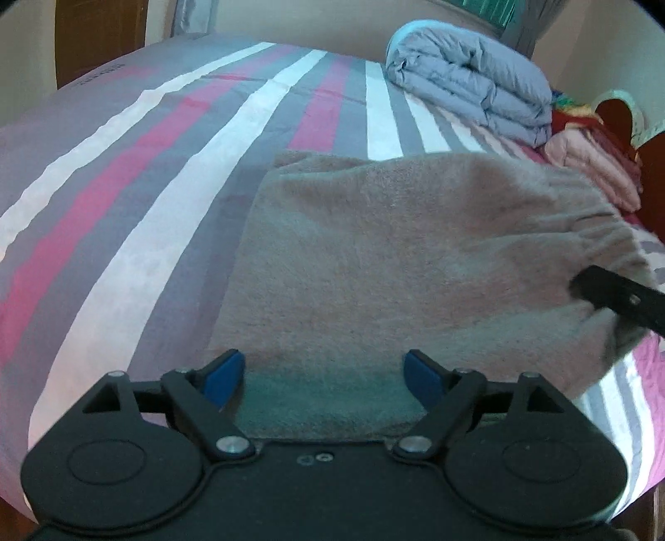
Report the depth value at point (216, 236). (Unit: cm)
Looks like 23.6 cm.
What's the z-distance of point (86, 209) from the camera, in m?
0.226 m from the camera.
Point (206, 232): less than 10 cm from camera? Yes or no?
No
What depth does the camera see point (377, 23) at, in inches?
Roughly 42.9 in.
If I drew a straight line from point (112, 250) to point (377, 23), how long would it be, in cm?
Close to 156.3 cm.
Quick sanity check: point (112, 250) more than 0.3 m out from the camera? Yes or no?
No
